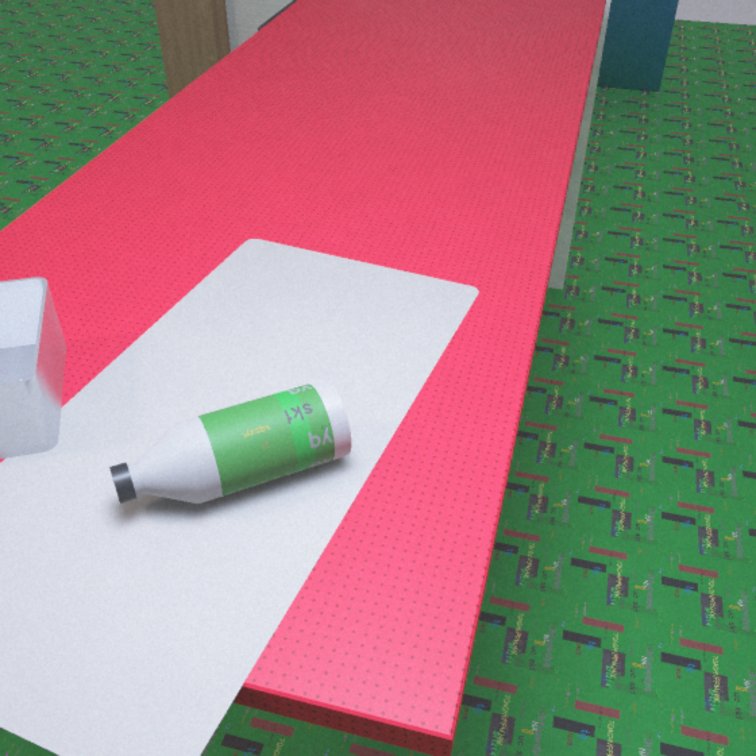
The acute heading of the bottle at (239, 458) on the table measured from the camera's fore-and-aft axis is 65 degrees.
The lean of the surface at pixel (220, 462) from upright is 31 degrees.
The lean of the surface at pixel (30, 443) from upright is 0 degrees.
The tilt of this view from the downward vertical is 51 degrees.
